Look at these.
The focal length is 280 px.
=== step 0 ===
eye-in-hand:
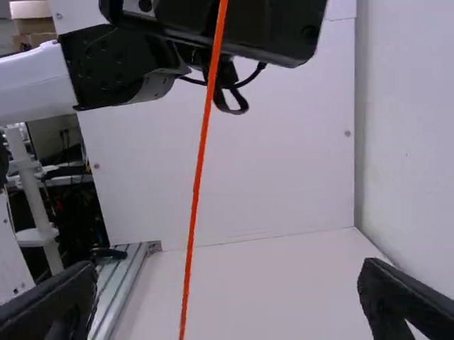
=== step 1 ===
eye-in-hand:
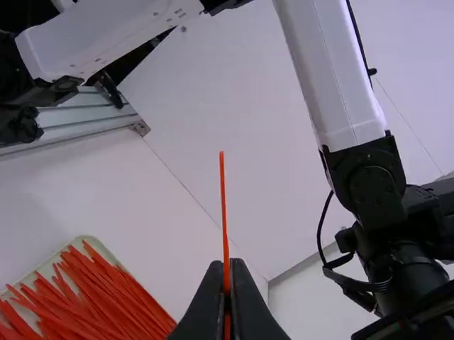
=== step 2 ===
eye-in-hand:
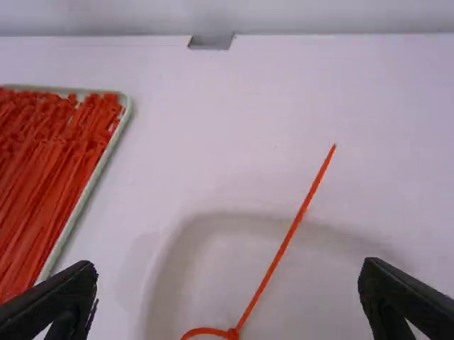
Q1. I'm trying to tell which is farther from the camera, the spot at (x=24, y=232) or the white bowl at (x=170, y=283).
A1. spot at (x=24, y=232)

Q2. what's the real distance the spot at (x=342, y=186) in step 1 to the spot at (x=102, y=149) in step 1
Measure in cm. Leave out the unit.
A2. 55.5

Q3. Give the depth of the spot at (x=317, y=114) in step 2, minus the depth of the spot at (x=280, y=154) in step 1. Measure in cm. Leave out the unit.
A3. -50.2

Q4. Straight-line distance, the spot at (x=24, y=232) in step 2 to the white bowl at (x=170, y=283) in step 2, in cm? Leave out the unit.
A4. 18.2

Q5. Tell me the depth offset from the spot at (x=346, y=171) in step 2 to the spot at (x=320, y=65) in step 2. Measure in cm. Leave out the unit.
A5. 7.2

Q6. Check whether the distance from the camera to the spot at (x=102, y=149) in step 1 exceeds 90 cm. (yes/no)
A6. No

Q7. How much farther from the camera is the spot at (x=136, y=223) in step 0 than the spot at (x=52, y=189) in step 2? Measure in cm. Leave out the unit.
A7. 54.4

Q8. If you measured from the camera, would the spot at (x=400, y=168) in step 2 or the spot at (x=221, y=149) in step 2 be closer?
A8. spot at (x=400, y=168) in step 2

